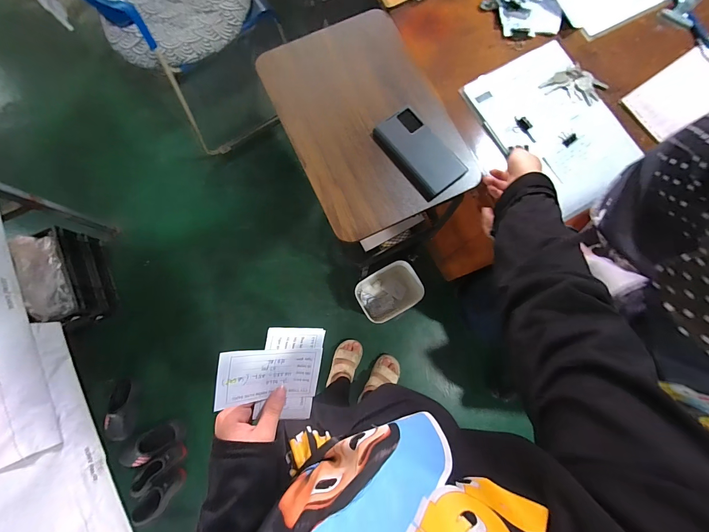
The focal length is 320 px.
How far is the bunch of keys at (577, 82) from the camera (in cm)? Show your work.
Edge pixels: (540, 84), (599, 99)
Real size ≈ 11.2 cm
Apparent size = √((599 - 540)² + (99 - 84)²) = 61 px
Distance = focal length · real size / apparent size = 320 · 11.2 / 61 = 58.8 cm
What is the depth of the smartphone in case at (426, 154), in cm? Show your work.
Edge pixels: (386, 119), (447, 188)
Real size ≈ 16.6 cm
Apparent size = √((447 - 386)² + (188 - 119)²) = 92 px
Distance = focal length · real size / apparent size = 320 · 16.6 / 92 = 57.7 cm
